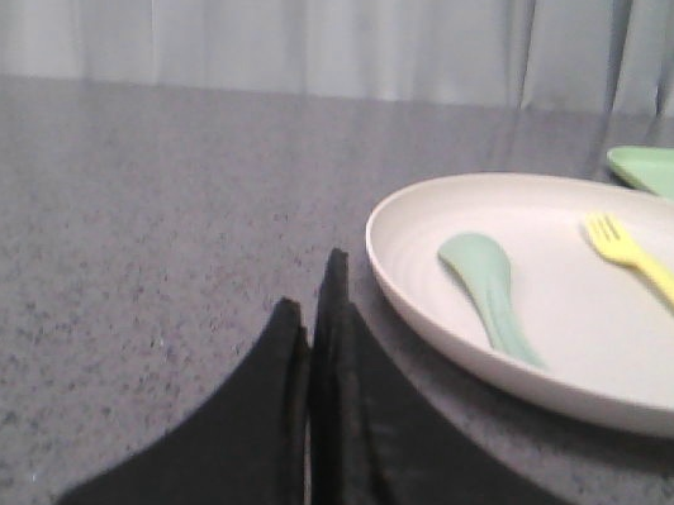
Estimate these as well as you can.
how far is it the surface at column 160, row 230 to the surface at column 668, row 295
Just about 284 mm.

how far is it the surface at column 209, row 209 to the surface at column 280, row 317
Just about 307 mm.

how far is it the surface at column 335, row 261 to the surface at column 232, row 38
Just about 646 mm.

